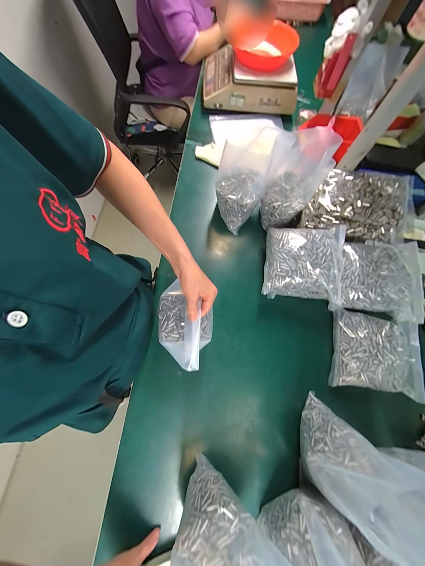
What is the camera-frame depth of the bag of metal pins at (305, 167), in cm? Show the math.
Edge pixels: (333, 117), (266, 231)
Actual size across the line of sight ≈ 32.3 cm
Size in pixels = √((333 - 266)² + (231 - 117)²) = 132 px
Focal length ≈ 200 px
Depth = focal length × actual size / size in pixels = 200 × 32.3 / 132 = 48.9 cm
